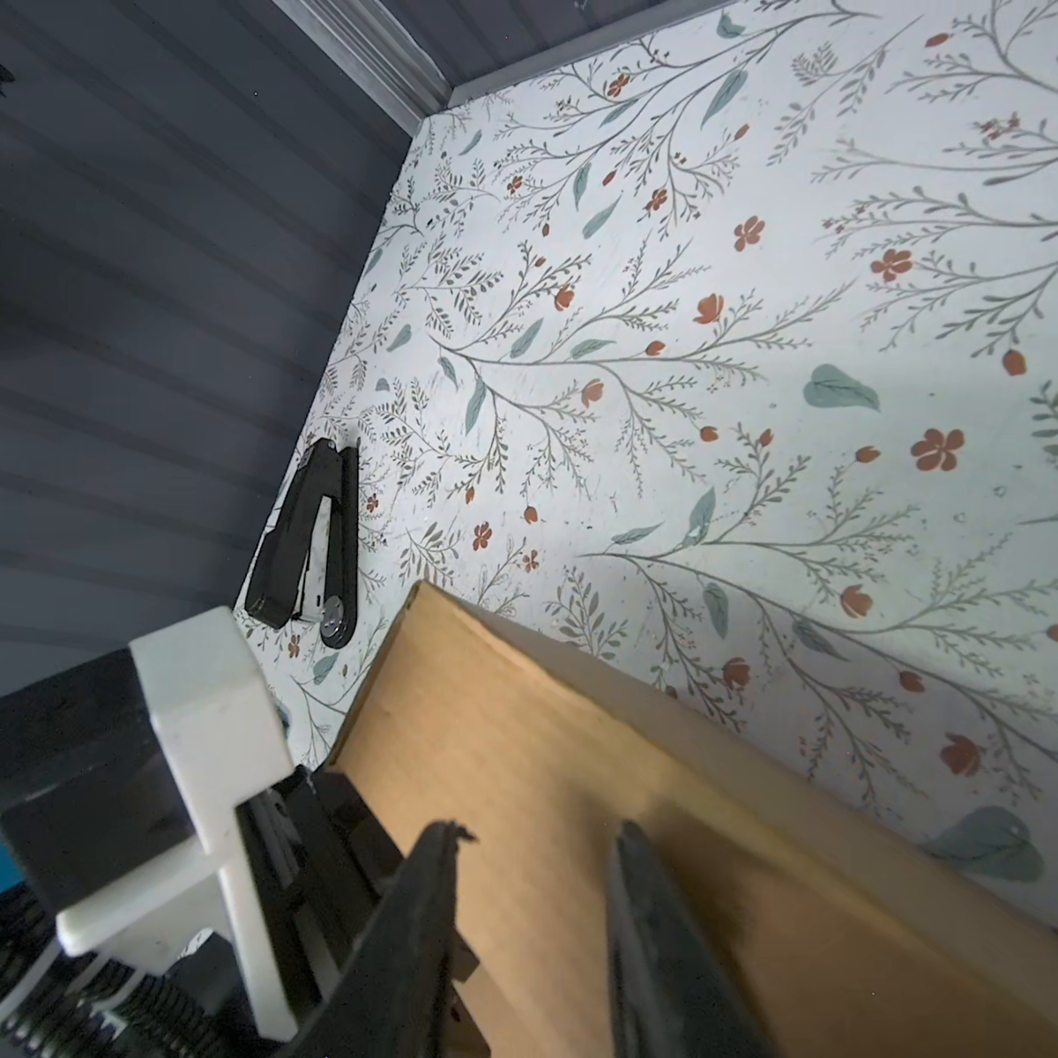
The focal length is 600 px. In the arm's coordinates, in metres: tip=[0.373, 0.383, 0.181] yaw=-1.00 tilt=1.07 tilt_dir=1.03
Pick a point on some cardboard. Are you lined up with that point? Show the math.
Cardboard: pixel (501, 733)
Where the gripper would land if lowered straight down: (543, 853)
Gap right in the image ≈ -0.010 m
Gap up in the image ≈ 0.018 m
Image right, in the arm's axes = (cos(yaw), sin(yaw)) = (cos(-1.00), sin(-1.00)) = (0.540, -0.841)
Image up, in the arm's axes = (-sin(yaw), cos(yaw)) = (0.841, 0.540)
Move = gap right * image right + gap up * image up = -0.010 * (0.540, -0.841) + 0.018 * (0.841, 0.540) = (0.010, 0.018) m
New position = tip + move = (0.373, 0.383) + (0.010, 0.018) = (0.383, 0.401) m
Distance to move = sqrt(0.010^2 + 0.018^2) = 0.021 m
Lined up (within 0.02 m)? 0.021 >= 0.02, so no
